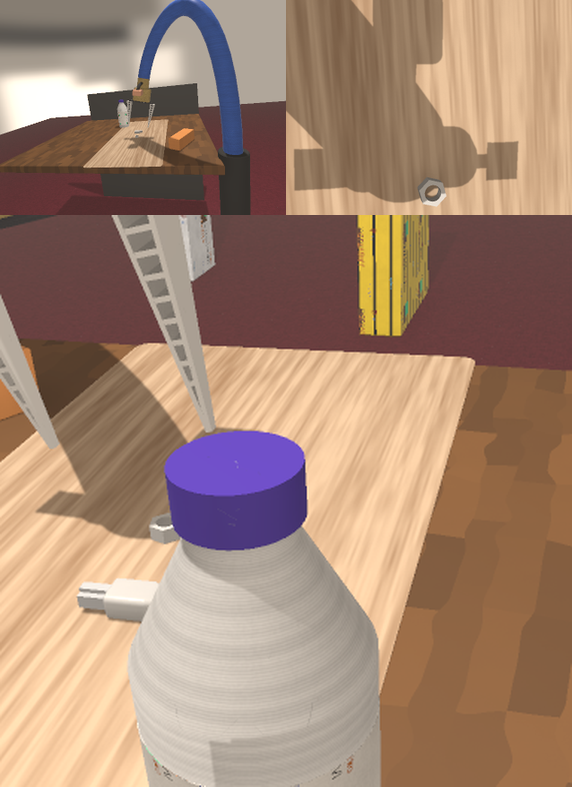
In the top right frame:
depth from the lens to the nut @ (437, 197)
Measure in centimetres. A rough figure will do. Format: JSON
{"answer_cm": 21}
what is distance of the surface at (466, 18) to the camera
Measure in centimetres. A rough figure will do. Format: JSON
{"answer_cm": 22}
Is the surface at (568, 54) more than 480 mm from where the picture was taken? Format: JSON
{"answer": false}
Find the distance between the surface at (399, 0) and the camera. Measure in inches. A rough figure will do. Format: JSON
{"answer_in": 8}
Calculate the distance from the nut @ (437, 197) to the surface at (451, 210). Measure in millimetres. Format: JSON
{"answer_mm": 16}
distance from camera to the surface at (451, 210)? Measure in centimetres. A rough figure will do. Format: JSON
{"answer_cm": 22}
